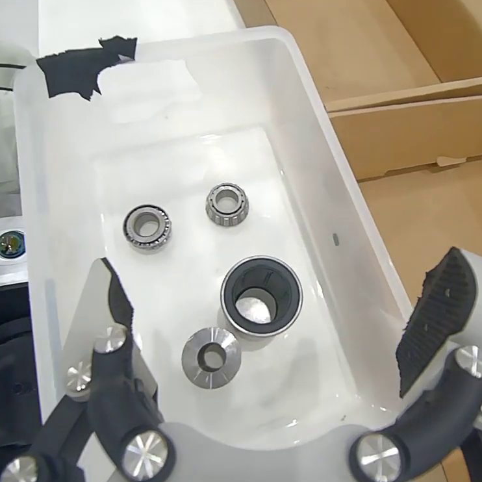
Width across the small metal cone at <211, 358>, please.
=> 3.7 centimetres
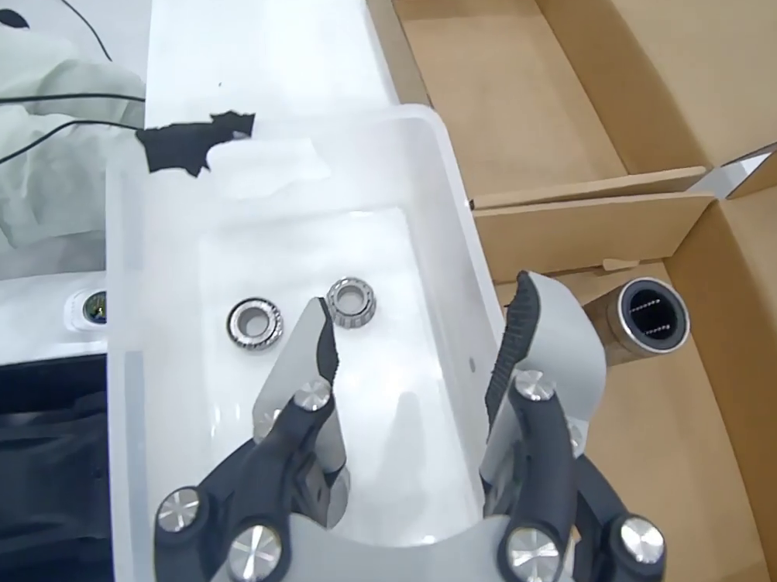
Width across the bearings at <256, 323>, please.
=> 3.7 centimetres
